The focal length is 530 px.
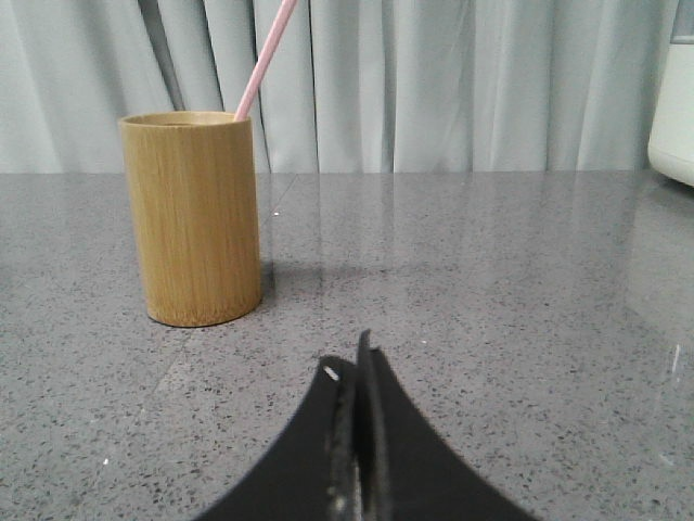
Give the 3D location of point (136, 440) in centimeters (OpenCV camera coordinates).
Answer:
(-9.8, 9.1, 25.4)

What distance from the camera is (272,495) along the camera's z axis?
0.066 m

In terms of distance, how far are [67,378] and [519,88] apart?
62.4 centimetres

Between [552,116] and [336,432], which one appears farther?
[552,116]

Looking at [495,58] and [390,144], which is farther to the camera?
[390,144]

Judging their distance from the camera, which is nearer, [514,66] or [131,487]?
[131,487]

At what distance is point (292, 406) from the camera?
0.274 meters

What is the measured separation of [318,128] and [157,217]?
1.507 ft

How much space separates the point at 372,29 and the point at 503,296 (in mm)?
452

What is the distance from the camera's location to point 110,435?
0.843ft

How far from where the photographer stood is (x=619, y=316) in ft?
1.166

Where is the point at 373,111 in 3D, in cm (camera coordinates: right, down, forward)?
(4.2, -18.9, 74.2)

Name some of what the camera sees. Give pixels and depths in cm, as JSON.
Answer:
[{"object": "pale pink chopstick", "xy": [266, 60], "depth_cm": 33.0}, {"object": "yellow-brown bamboo cylinder", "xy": [193, 217], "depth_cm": 32.5}]

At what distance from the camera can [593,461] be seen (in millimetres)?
234

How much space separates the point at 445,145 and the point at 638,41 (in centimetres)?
26.5

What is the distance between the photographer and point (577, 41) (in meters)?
0.685

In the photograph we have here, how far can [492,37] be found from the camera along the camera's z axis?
2.249ft

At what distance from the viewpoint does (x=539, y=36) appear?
675 mm
